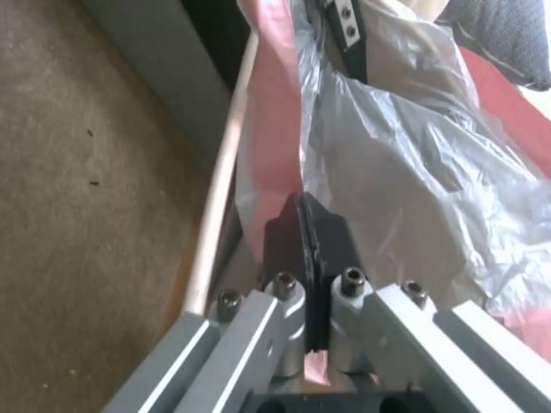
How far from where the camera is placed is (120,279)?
1.767 feet

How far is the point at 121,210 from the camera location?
56.3 centimetres

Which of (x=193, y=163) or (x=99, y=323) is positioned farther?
(x=193, y=163)

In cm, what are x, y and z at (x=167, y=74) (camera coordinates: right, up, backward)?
(-25.1, 22.6, -63.9)

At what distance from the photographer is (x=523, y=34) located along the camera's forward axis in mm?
365

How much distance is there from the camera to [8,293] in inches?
15.12

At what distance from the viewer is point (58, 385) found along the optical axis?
0.419m

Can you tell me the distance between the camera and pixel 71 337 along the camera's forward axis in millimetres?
447

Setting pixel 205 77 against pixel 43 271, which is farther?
pixel 205 77

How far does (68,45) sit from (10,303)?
35.3 cm

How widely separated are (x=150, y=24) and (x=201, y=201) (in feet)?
1.121

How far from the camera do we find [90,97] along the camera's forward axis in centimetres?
53.9

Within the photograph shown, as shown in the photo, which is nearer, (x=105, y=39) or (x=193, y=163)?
(x=105, y=39)

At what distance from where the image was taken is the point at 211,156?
807mm

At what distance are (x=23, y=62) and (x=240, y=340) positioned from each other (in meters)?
0.583

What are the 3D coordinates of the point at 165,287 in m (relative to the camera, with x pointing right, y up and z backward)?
(-0.252, -0.140, -0.628)

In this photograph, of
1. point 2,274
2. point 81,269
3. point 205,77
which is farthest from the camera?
point 205,77

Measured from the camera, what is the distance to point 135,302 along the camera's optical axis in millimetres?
561

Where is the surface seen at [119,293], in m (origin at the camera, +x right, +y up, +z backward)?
(-0.303, -0.128, -0.534)

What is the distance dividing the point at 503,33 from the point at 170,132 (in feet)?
2.202

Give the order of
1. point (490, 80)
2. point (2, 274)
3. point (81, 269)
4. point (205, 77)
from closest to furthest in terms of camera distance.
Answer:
1. point (490, 80)
2. point (2, 274)
3. point (81, 269)
4. point (205, 77)

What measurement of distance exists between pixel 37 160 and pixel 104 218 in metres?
0.126

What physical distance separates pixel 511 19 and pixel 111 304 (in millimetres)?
713
